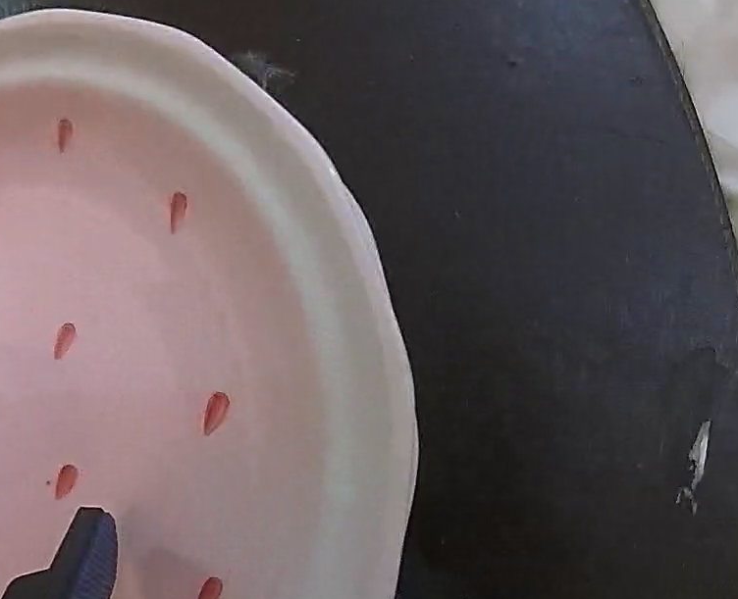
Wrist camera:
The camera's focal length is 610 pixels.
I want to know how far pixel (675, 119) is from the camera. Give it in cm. roughly 13.2 cm
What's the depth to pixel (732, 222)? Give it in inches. roughly 5.0 in
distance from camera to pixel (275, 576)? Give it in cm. roughly 9.7 cm
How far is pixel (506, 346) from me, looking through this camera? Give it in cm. roughly 12.9 cm
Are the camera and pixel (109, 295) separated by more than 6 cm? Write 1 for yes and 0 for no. 1
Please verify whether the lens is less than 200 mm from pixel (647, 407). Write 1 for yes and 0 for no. 1
